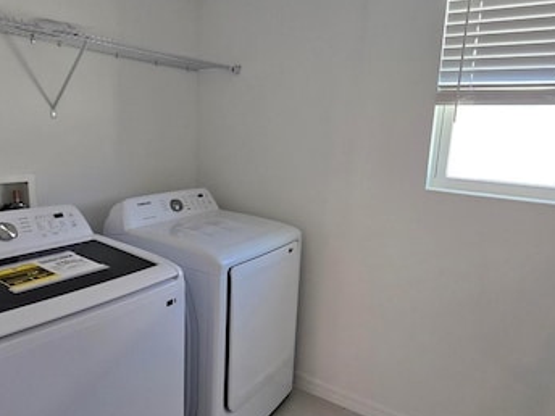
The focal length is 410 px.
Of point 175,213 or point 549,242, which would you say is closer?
point 549,242

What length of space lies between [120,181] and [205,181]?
0.54 meters

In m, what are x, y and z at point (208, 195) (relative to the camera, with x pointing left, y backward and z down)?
(0.39, -2.33, -0.07)

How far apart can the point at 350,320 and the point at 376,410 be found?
0.47 metres

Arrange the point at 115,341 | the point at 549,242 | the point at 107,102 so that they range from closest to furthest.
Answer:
the point at 115,341 → the point at 549,242 → the point at 107,102

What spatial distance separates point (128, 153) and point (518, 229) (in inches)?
71.8

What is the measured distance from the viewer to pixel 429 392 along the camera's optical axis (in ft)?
6.31

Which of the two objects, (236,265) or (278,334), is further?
(278,334)

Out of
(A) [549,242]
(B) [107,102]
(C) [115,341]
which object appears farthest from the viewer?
(B) [107,102]

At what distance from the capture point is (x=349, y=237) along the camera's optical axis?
202 centimetres

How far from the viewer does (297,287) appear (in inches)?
82.9

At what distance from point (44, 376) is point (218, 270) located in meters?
0.65

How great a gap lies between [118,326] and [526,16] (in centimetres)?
179

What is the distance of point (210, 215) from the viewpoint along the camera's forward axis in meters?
2.20

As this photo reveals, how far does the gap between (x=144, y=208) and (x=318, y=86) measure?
1023mm

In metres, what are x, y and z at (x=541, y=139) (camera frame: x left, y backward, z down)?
(-1.06, -1.63, -0.27)

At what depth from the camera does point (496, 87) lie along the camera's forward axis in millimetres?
1617

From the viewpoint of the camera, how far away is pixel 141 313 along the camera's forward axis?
4.22 ft

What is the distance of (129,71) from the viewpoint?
6.67 ft

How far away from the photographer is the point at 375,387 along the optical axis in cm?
207

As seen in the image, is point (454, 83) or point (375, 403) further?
point (375, 403)

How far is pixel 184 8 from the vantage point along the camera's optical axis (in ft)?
7.41

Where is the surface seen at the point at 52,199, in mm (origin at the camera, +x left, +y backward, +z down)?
(996, -1828, -40)
